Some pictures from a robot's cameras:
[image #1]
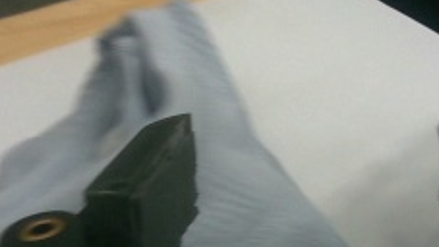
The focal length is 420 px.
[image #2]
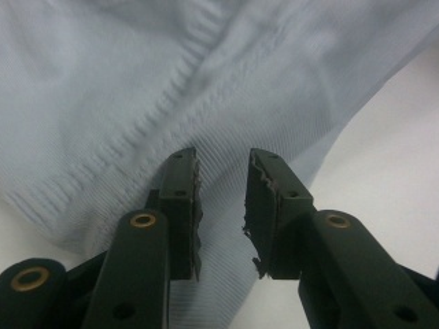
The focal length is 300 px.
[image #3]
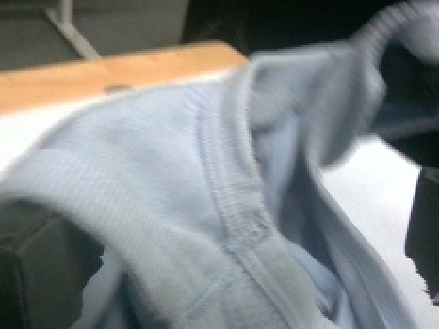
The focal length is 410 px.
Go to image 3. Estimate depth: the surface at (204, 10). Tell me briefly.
Its depth is about 1.515 m.

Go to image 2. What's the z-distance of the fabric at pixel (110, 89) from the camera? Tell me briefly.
0.133 m from the camera.

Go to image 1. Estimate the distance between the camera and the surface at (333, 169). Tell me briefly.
Roughly 0.307 m.

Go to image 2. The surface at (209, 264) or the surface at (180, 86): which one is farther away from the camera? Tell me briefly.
The farther one is the surface at (180, 86).

